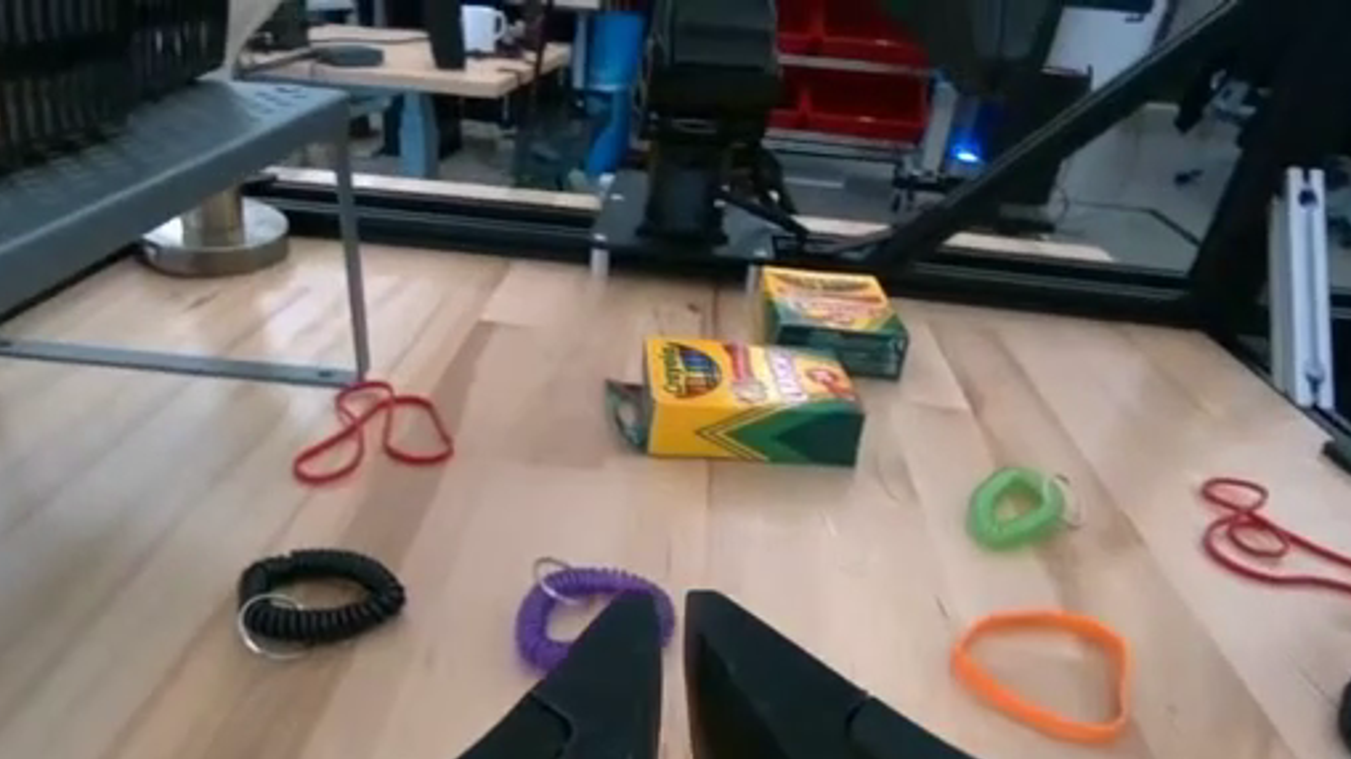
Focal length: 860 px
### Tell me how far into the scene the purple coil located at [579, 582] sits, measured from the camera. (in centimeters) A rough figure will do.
30

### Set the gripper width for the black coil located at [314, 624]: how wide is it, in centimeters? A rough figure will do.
5

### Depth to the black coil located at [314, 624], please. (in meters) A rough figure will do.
0.28

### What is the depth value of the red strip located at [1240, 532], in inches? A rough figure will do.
15

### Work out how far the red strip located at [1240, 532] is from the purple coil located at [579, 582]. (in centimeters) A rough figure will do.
29

